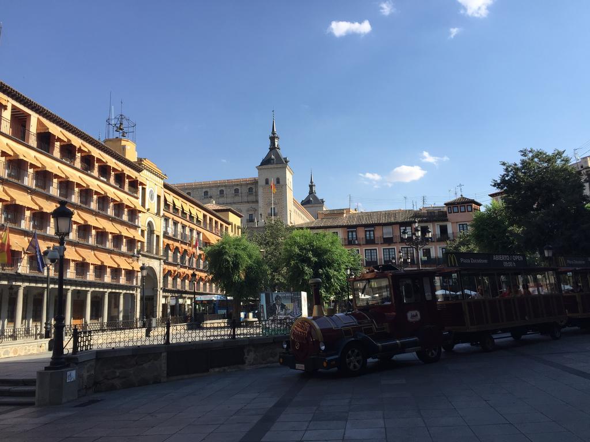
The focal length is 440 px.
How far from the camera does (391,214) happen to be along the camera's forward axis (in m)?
65.9

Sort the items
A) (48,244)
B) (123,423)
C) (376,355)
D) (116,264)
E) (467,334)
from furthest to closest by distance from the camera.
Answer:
1. (116,264)
2. (48,244)
3. (467,334)
4. (376,355)
5. (123,423)

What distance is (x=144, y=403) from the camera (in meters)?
10.2

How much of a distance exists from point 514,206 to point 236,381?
3086cm

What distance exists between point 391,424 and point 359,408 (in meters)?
1.20

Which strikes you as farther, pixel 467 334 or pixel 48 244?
pixel 48 244

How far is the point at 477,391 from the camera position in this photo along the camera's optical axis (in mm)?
9031

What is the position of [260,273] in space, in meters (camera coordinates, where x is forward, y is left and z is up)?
(44.94, 3.56, -5.38)

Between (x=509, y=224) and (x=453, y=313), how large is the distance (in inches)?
1210

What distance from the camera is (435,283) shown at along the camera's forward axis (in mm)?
14453

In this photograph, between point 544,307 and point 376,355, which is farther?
point 544,307

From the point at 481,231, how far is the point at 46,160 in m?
39.7

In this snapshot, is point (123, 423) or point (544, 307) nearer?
point (123, 423)

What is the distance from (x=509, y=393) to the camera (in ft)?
28.4

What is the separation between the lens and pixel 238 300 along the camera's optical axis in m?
44.4

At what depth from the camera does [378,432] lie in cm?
670

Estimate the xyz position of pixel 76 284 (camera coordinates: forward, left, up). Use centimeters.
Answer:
(3556, 1761, -509)

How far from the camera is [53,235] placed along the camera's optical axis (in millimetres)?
33750

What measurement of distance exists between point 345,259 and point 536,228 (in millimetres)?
16255

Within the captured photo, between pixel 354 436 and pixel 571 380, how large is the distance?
19.4 feet

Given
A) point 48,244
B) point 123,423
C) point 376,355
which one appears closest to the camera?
point 123,423

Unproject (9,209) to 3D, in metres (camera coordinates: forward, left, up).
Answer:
(30.41, 19.71, 0.78)

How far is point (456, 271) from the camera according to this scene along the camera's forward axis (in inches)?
591
